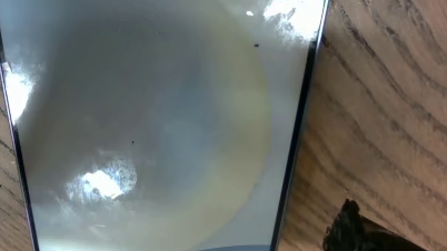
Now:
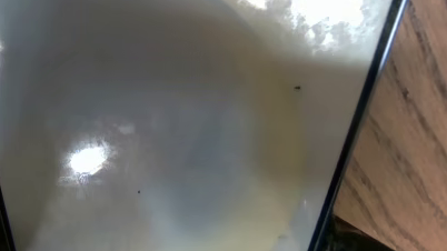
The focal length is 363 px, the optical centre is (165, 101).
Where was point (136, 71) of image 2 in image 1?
[94, 28]
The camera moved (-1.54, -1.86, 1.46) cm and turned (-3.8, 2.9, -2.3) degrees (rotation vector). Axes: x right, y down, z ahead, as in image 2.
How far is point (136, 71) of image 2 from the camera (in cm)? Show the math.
Match in image 1: (94, 28)
Lens distortion: small
With the camera's turn undone = (94, 28) rotated by (3.8, -2.9, 2.3) degrees = (77, -2)
Disparity in y = -2 − 71 = -73 px
Pixels from centre = -2 − 101 = -103 px
Depth = (focal length × move down − pixels from centre × move ahead) ÷ disparity = (363 × (-1.86) − (-103) × 1.46) ÷ (-73) = (-675.18 − (-150.38)) ÷ (-73) = -524.8 ÷ (-73) = 7.2 cm
